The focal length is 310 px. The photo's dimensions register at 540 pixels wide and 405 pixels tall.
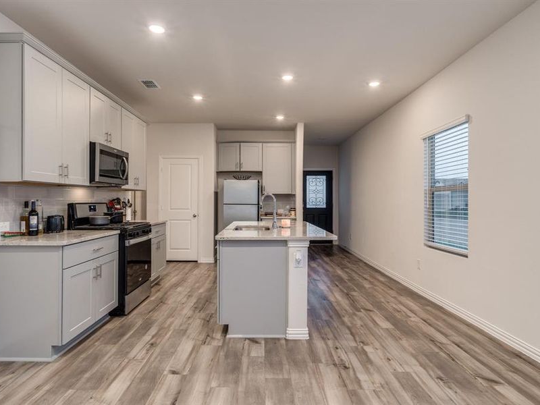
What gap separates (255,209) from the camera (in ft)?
18.6

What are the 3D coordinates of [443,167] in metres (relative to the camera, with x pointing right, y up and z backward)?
(1.97, 0.40, -3.55)

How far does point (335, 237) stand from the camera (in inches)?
97.3

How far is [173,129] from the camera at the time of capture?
5.79 m

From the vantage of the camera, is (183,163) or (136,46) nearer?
(136,46)

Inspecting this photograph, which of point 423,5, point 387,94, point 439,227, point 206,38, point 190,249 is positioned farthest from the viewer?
point 190,249

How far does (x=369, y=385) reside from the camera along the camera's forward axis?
1.95 metres

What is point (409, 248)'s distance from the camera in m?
4.22

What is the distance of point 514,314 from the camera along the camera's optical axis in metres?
2.49

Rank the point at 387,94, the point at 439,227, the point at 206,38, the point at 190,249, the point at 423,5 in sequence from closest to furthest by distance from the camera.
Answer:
1. the point at 423,5
2. the point at 206,38
3. the point at 439,227
4. the point at 387,94
5. the point at 190,249

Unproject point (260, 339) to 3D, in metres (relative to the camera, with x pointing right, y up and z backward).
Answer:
(-0.09, -1.17, -2.63)

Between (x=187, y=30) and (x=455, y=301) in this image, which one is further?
(x=455, y=301)

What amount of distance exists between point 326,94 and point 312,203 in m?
4.28

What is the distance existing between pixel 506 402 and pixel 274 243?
178 centimetres

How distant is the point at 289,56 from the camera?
3.15 meters

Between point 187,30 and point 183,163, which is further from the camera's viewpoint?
point 183,163

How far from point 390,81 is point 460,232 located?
1.96 meters

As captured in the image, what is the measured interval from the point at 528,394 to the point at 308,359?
1328 mm

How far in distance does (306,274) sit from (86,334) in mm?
1974

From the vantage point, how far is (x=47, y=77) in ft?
8.03

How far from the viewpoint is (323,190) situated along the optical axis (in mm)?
8306

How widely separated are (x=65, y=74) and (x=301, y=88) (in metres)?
2.64

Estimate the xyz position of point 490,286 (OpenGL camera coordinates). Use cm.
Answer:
(194, -74, -275)
